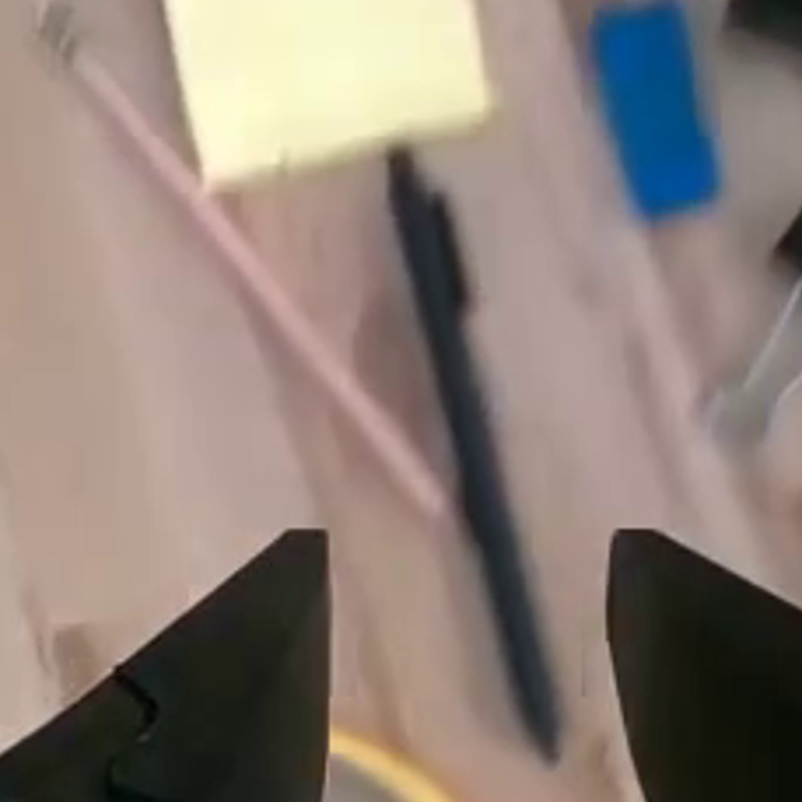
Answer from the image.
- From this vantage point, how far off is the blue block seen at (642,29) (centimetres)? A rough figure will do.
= 25
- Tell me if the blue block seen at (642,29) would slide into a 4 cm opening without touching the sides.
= yep
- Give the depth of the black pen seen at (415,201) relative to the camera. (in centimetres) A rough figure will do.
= 27
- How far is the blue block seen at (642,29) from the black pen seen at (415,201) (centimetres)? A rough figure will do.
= 6
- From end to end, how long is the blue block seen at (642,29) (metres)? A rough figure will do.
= 0.05
